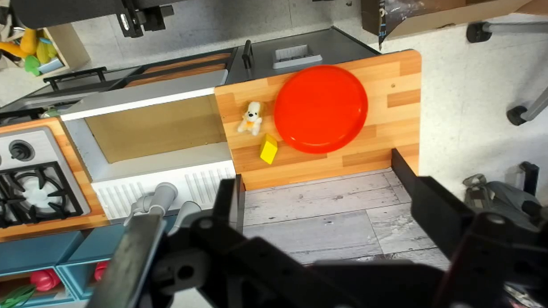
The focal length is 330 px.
Q: Of the little plush dog at [251, 118] and the faucet at [164, 195], which has the smaller depth?
A: little plush dog
Q: How far away does the point at [107, 52] sit from the point where this was shot (centimetres)? Digits only.
A: 116.3
Q: Let me know the depth of the wooden counter at [398, 121]. (in centimetres) Digits only.
A: 65.4
Q: Depth estimate for the point at [95, 108], please. (in centimetres) Digits only.
A: 67.3
Q: Check: the point at [195, 107] nearer than 50 cm to camera? (Y/N)
A: N.
